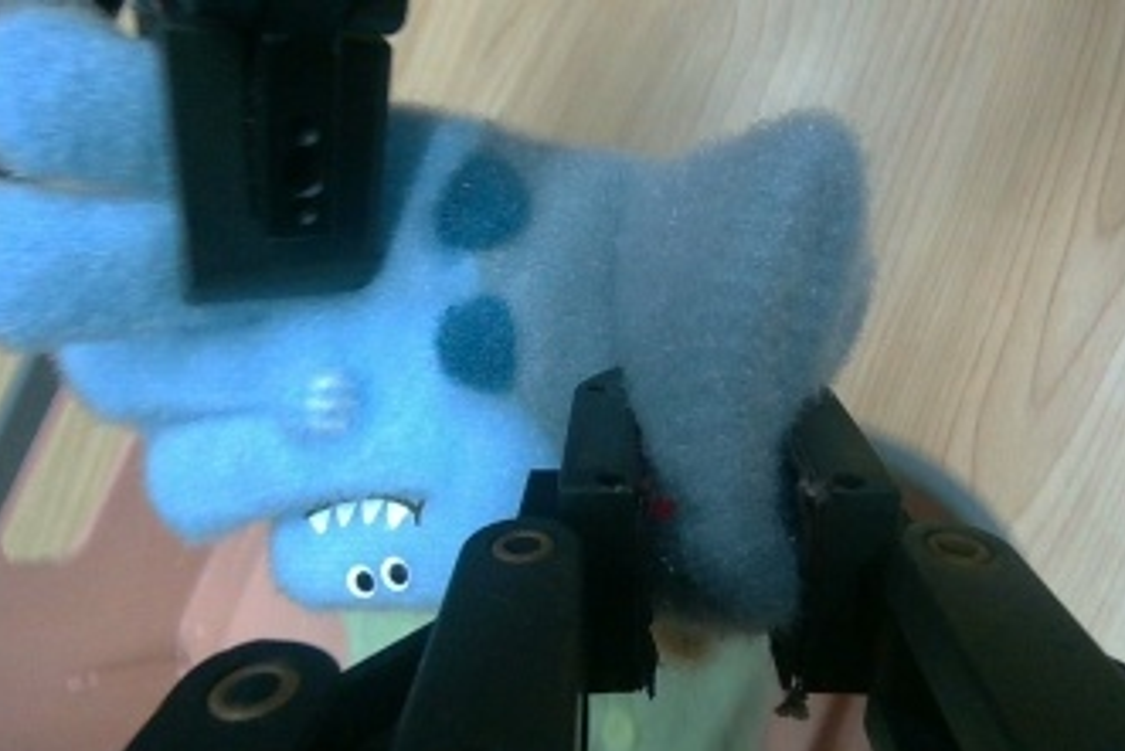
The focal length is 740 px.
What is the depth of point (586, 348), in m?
0.096
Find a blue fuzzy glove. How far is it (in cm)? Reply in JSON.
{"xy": [351, 416], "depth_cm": 9.8}
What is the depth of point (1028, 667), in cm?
5.6
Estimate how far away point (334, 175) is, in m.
0.090
